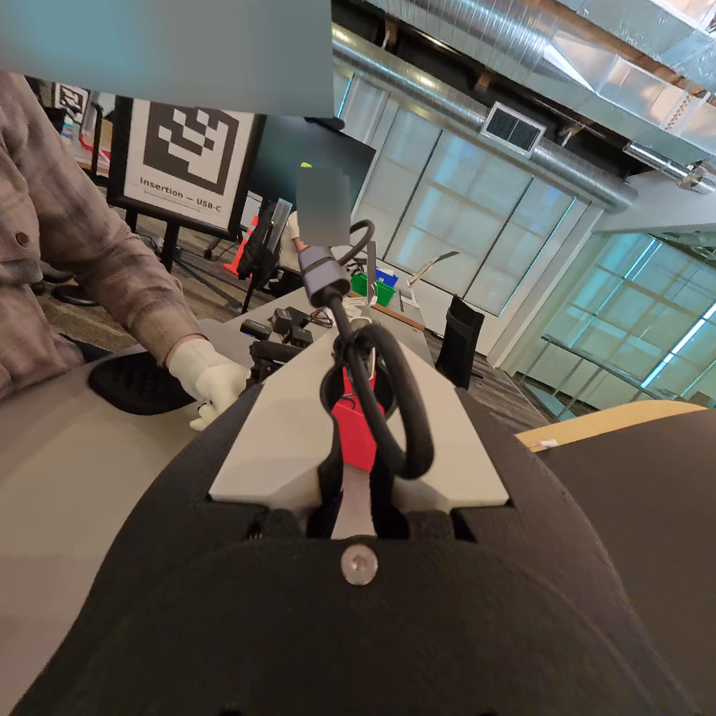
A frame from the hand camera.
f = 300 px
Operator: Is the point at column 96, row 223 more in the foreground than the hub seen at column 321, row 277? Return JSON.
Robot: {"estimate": false}
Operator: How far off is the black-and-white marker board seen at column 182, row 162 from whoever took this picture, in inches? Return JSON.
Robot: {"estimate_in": 24.1}
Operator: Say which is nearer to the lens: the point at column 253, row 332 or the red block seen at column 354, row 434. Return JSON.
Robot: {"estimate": "red block seen at column 354, row 434"}
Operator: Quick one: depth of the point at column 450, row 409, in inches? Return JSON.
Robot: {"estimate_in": 3.4}
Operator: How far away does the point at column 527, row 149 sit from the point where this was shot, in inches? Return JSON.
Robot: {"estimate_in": 143.6}
